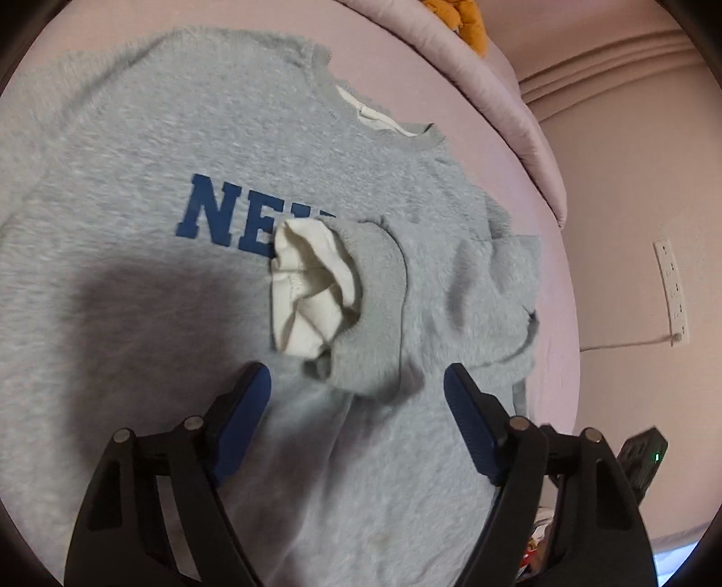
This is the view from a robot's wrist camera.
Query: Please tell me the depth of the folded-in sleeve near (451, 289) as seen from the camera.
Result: About 7 inches
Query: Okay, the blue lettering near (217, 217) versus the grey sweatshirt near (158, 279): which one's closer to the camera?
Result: The grey sweatshirt
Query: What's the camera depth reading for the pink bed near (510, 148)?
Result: About 20 inches
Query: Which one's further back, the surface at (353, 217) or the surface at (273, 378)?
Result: The surface at (353, 217)
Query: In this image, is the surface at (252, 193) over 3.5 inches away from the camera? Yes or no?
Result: Yes
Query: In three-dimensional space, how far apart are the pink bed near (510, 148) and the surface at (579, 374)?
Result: About 24 inches
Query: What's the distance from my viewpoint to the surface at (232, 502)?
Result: About 3 inches
